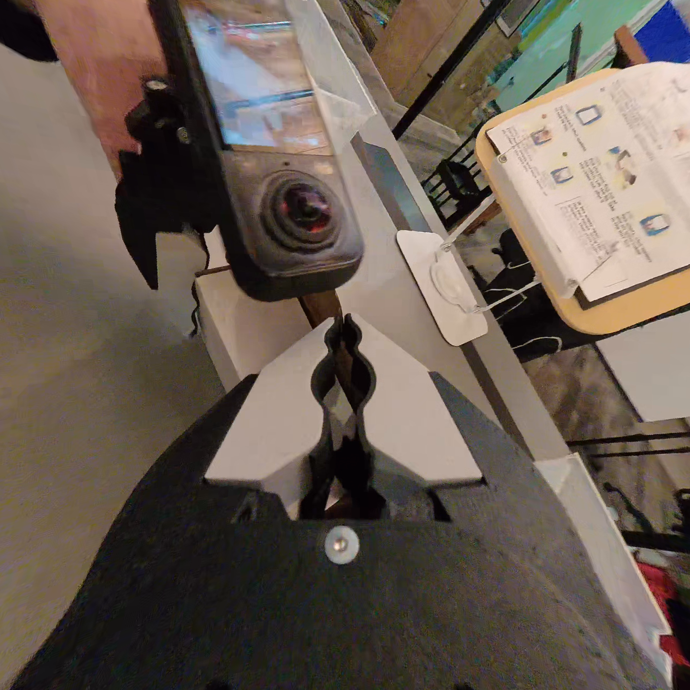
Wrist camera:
Q: For the surface at column 239, row 156 and the surface at column 445, row 50, whose distance to the camera is larger?
A: surface at column 445, row 50
Q: Range to the surface at column 93, row 69? Answer in metres. Number only.
A: 0.121
Q: What's the distance from my viewpoint to the surface at column 508, row 108? Answer in metres. Number only.
A: 4.179
Q: In this image, which is closer: the surface at column 646, row 233 or the surface at column 277, row 674?
A: surface at column 277, row 674
Q: Any idea how far the surface at column 239, row 156 is from the surface at column 93, row 69? Answer in metres. Number only.
A: 0.105
Q: The surface at column 16, row 462 is how far from the camera? Answer in metres. Number only.
A: 0.169
